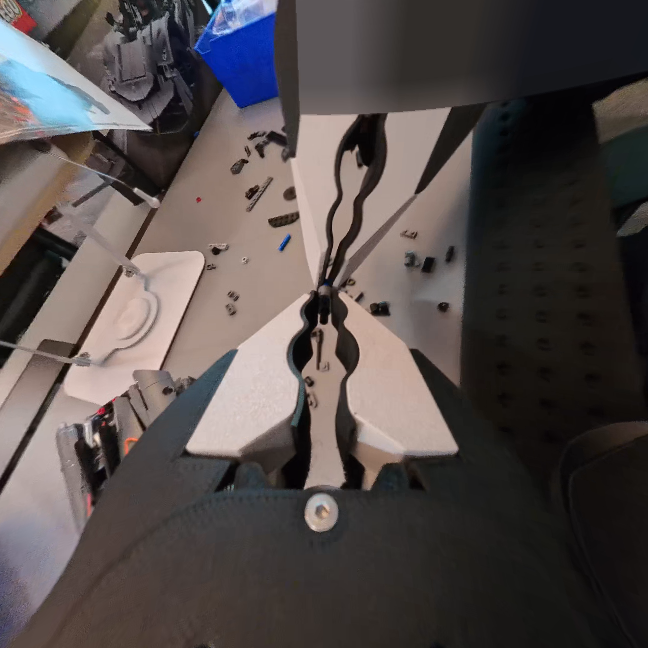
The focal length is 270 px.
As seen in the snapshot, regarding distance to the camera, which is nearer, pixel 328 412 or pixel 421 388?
pixel 421 388

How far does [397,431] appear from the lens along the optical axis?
68 mm

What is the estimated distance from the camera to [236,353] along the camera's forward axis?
0.304 feet

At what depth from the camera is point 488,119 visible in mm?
288

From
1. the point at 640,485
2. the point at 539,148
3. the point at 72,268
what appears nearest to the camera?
the point at 640,485

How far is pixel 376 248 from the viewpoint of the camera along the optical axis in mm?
293

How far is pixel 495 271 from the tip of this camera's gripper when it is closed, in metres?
0.157

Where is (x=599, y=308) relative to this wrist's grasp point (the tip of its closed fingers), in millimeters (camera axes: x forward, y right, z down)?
(34, 188, 5)

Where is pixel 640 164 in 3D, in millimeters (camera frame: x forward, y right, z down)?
(318, 371, -187)

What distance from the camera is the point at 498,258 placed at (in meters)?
0.223

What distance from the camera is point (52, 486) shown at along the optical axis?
312 millimetres

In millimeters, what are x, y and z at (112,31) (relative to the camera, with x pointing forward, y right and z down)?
(405, -316, -436)

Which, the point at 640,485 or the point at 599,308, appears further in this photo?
the point at 599,308

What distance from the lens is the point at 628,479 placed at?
113 mm

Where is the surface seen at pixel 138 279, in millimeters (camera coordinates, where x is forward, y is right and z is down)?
(408, -278, -66)

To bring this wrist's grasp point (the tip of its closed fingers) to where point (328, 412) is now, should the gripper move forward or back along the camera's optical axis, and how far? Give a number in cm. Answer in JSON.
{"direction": "forward", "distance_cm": 8.9}

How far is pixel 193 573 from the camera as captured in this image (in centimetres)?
4.2

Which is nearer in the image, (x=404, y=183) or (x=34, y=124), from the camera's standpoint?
(x=404, y=183)

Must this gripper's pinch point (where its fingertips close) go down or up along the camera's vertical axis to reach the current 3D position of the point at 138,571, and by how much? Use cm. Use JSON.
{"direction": "down", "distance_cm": 5.4}

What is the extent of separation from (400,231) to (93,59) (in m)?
0.509

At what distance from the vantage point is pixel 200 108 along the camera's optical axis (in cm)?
55.6

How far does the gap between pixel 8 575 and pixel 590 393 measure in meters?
0.552

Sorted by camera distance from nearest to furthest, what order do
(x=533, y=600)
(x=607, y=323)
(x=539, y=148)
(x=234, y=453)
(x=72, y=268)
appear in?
(x=533, y=600), (x=234, y=453), (x=607, y=323), (x=539, y=148), (x=72, y=268)

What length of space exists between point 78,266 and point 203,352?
0.391 metres

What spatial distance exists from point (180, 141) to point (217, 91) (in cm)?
17.6

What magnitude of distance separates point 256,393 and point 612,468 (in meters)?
0.155

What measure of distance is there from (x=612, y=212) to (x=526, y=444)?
0.624 ft
